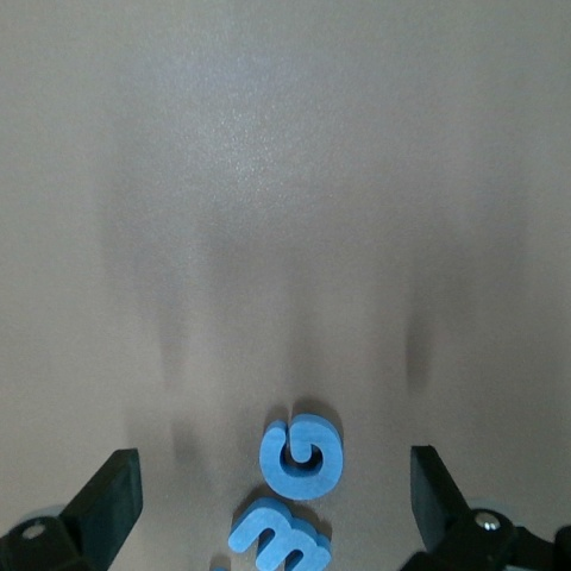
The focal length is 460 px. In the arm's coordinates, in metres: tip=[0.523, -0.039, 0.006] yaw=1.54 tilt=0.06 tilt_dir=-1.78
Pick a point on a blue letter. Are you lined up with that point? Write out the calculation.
Blue letter: at (295, 482)
Going straight down, the gripper lands at: (279, 444)
Offset right in the image ≈ 0.005 m
Offset up in the image ≈ -0.015 m
Image right, in the arm's axes = (cos(yaw), sin(yaw)) = (cos(1.54), sin(1.54)) = (0.031, 1.000)
Image up, in the arm's axes = (-sin(yaw), cos(yaw)) = (-1.000, 0.031)
Move = offset right × image right + offset up × image up = 0.005 × (0.031, 1.000) + (-0.015) × (-1.000, 0.031) = (0.015, 0.005) m
New position = tip + move = (0.523, -0.039) + (0.015, 0.005) = (0.538, -0.034) m
Distance to move = √(0.015² + 0.005²) = 0.016 m
Lined up (within 0.02 m)? 0.016 < 0.02, so yes
